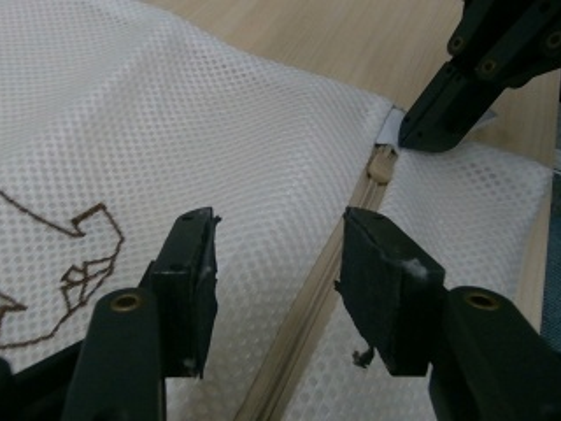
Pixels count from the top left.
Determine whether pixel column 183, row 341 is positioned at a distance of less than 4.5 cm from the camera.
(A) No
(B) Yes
A
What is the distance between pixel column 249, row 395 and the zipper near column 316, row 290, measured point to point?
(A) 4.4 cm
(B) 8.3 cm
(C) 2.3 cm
A
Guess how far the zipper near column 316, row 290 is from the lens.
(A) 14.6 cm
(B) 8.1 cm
A
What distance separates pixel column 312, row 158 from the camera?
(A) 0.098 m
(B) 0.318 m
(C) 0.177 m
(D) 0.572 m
C
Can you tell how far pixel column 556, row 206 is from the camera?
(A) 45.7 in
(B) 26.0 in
A
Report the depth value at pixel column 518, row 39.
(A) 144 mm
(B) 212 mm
A
